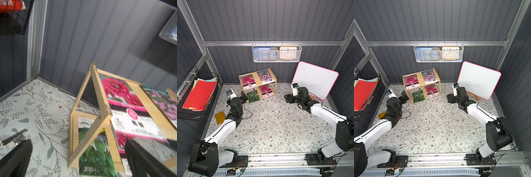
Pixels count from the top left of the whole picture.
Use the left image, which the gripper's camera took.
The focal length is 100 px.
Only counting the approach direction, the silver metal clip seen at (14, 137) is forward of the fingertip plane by 0.134 meters.
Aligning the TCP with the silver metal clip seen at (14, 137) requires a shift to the left.
